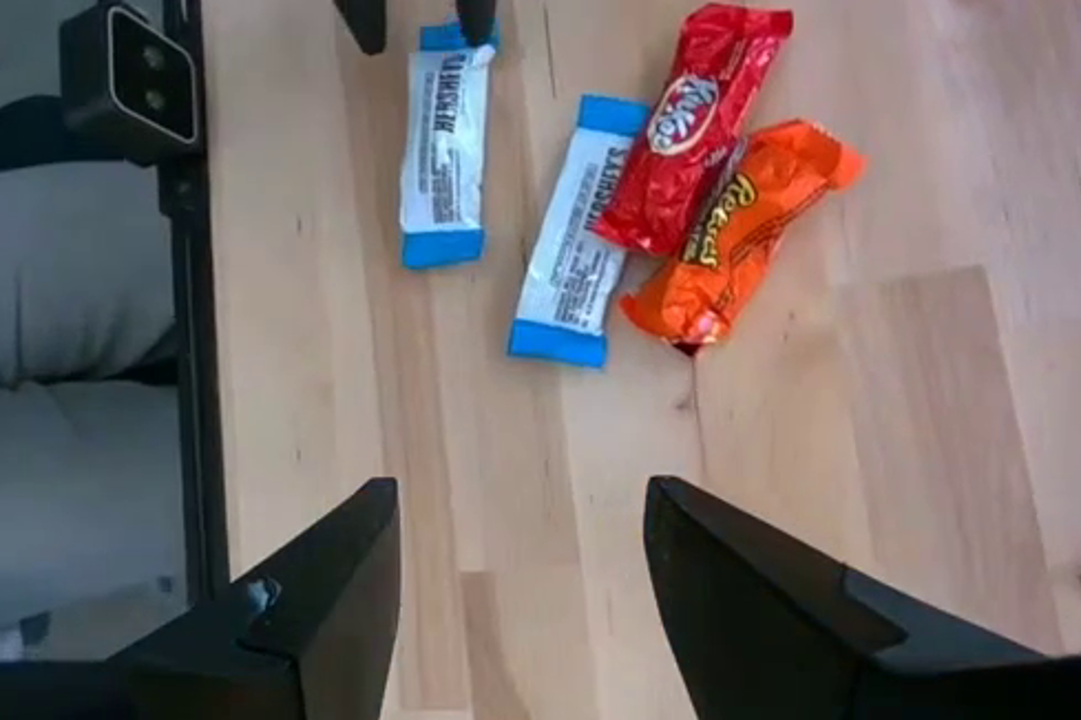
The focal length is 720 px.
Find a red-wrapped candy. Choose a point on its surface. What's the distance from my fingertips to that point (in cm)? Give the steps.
Where the fingertips would meet: at (543, 517), depth ≈ 10.9 cm
Red-wrapped candy: at (730, 40), depth ≈ 23.2 cm
Forward = object depth - fingertip depth = 23.2 - 10.9 = 12.3 cm
Right of the fingertips ≈ 7.3 cm
Down from the fingertips ≈ -13.3 cm
Straight-line distance = √(forward² + right² + down²) = √(12.3² + 7.3² + (-13.3)²) = 19.5 cm
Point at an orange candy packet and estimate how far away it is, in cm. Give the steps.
Pixel: (799, 164)
Edges: (658, 334), (824, 132)
Size in pixels = √((824 - 658)² + (334 - 132)²) = 261 px
Actual size ≈ 7.7 cm
Distance from the camera = focal length · actual size / size in pixels = 720 · 7.7 / 261 = 21.2 cm
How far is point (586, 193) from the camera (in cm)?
24.5
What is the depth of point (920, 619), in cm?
6.4
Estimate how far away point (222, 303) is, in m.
0.301
